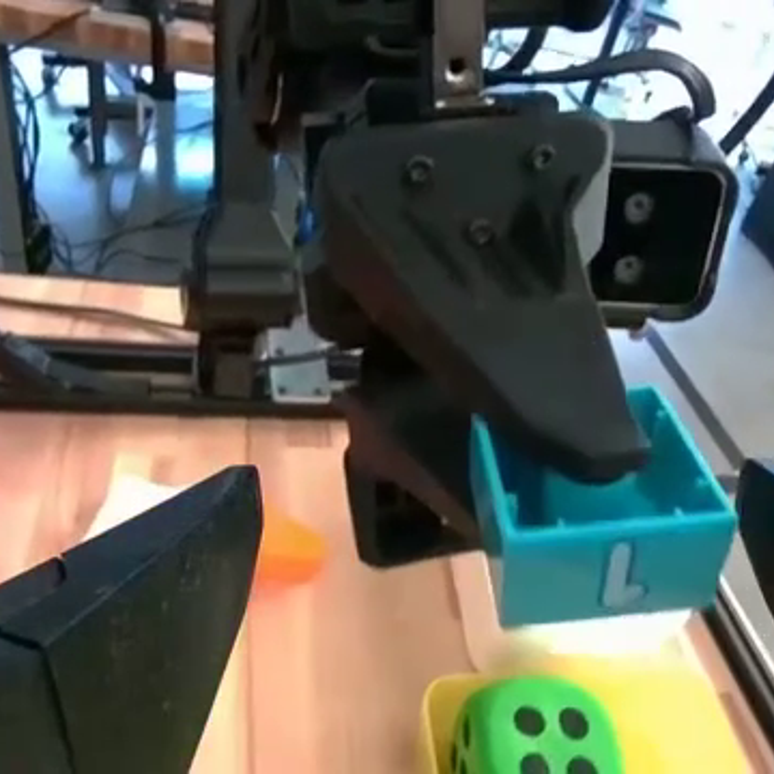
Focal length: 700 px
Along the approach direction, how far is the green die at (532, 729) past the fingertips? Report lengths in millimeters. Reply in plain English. The along-axis distance from the fingertips to the green die at (532, 729) works out to 183 mm.
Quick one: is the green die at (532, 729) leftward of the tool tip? No
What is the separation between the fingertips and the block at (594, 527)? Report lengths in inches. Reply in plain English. Measured at the fingertips, my distance to the block at (594, 527) is 0.7 in.
